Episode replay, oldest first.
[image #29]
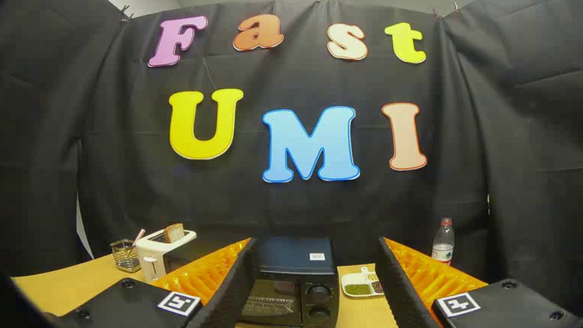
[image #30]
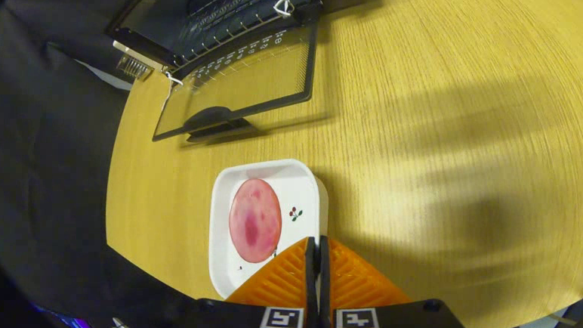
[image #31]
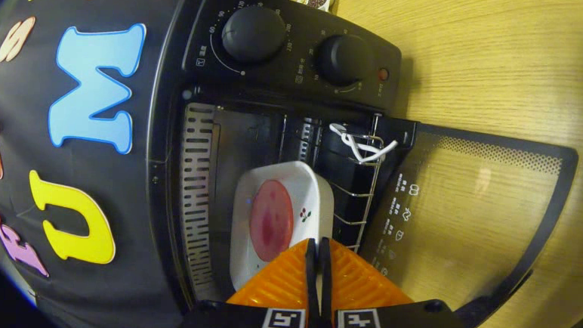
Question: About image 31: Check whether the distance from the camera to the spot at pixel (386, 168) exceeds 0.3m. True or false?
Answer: False

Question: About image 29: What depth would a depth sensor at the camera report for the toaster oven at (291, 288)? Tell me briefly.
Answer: It's about 0.370m away.

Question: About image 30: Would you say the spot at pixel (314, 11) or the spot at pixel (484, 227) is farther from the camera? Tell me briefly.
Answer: The spot at pixel (314, 11) lies farther out.

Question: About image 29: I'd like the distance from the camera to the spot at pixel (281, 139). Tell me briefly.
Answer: That's 0.845m.

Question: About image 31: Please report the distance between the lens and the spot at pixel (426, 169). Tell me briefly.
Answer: The spot at pixel (426, 169) sits about 0.145m away.

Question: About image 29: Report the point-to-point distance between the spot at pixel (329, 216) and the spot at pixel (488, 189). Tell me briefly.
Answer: approx 0.596m

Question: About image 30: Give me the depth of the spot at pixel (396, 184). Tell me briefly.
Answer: I'd say 0.156m.

